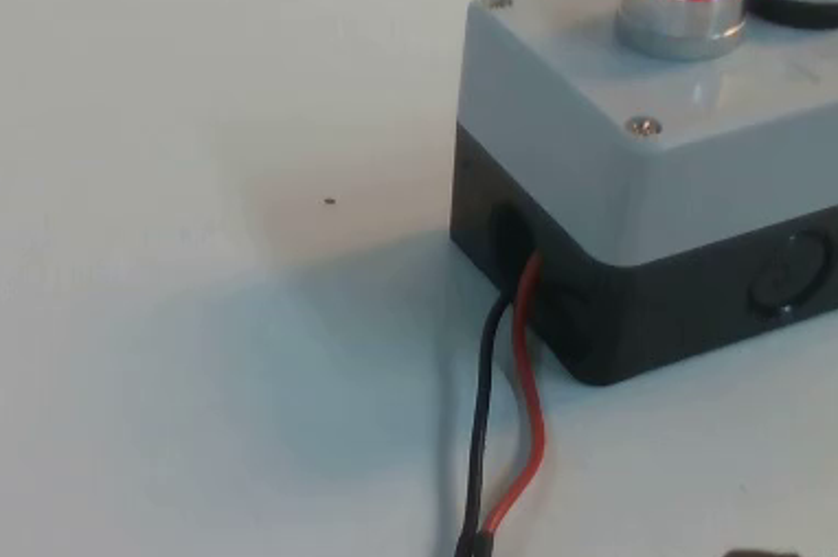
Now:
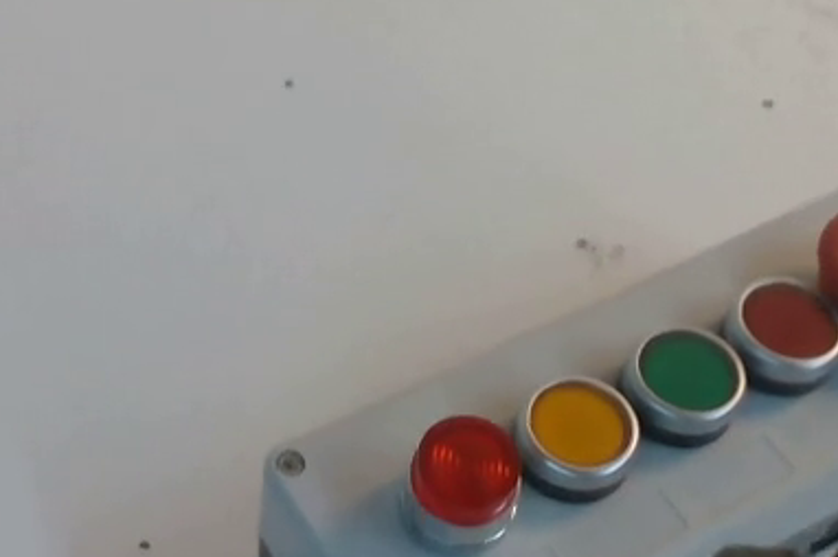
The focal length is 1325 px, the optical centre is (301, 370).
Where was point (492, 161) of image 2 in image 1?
out of view
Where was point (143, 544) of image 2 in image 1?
[328, 200]
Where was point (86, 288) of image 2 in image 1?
[277, 32]
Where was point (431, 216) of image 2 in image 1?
out of view
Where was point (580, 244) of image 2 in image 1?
hidden
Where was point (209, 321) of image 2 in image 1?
[400, 55]
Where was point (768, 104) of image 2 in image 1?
out of view
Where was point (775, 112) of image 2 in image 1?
out of view
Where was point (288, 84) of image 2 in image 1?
out of view
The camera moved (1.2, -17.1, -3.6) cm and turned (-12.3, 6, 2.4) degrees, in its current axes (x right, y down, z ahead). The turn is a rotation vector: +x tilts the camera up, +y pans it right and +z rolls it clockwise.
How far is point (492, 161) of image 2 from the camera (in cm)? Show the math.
Match in image 1: out of view, so can't triangulate
Depth ≈ 46.9 cm
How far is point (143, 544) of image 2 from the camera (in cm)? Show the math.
Match in image 1: (328, 200)
Lens distortion: small
Without the rotation = (328, 200) rotated by (12.3, -6, -2.4) degrees = (172, -102)
Disparity in y = -102 - 544 = -646 px
Pixels from centre = -102 - 370 = -472 px
Depth = (focal length * move down - pixels from centre * move ahead) / disparity = (1325 * (-17.1) - (-472) * (-3.6)) / (-646) = (-22657.5 - 1699.2) / (-646) = -24356.7 / (-646) = 37.7 cm
